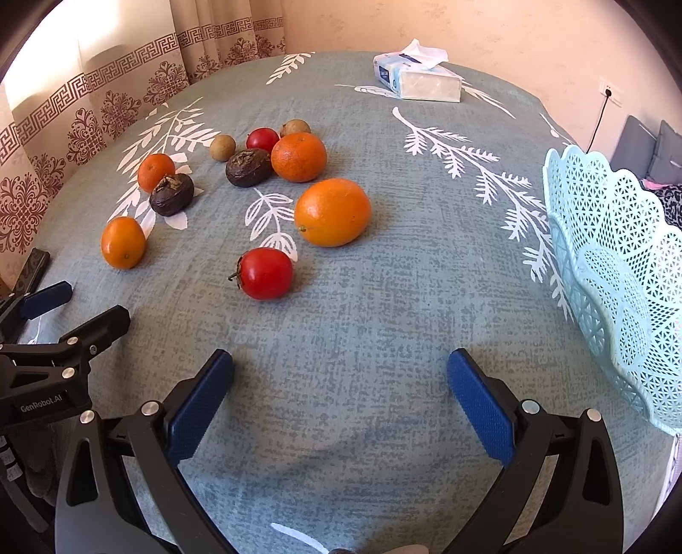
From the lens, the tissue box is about 24 cm away.
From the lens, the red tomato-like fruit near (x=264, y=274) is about 12 cm away.
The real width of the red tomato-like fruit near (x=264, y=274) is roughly 3 cm.
